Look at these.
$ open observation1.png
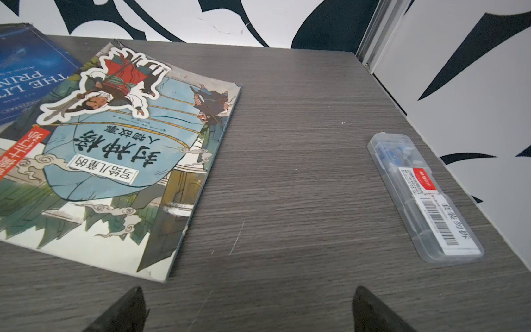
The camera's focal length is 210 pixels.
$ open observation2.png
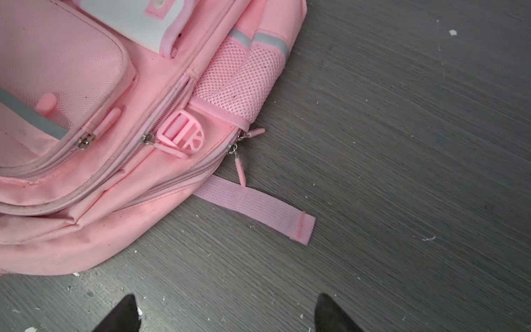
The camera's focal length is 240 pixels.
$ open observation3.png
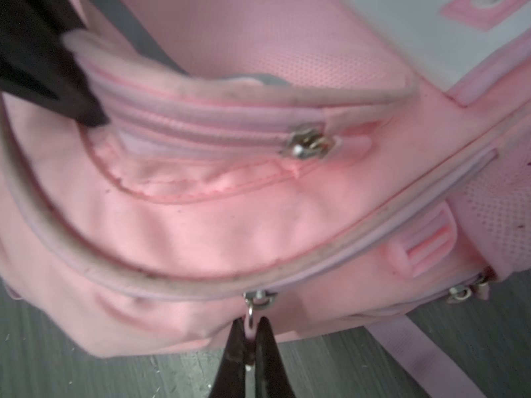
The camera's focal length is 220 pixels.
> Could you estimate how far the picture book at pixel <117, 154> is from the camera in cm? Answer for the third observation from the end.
18.4 centimeters
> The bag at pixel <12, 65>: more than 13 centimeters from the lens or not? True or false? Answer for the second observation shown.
True
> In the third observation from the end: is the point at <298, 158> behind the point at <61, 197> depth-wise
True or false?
True
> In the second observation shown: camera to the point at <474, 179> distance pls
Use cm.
25.2 centimeters
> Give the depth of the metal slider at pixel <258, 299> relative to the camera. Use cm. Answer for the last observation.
8.3 centimeters
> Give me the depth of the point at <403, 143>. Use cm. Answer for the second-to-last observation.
25.7 centimeters
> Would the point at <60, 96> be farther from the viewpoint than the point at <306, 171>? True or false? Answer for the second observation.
False
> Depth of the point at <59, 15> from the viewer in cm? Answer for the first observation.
32.1 centimeters
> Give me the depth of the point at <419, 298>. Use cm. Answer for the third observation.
12.2 centimeters
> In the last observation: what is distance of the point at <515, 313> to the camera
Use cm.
15.8 centimeters
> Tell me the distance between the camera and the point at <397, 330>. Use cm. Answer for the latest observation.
15.8 centimeters
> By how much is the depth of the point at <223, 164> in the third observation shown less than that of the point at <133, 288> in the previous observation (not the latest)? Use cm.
13.6 centimeters
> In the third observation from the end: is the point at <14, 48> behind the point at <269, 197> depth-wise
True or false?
True
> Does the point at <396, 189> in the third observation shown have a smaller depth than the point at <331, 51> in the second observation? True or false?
True
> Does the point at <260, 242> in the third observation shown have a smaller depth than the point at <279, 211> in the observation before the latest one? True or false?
True
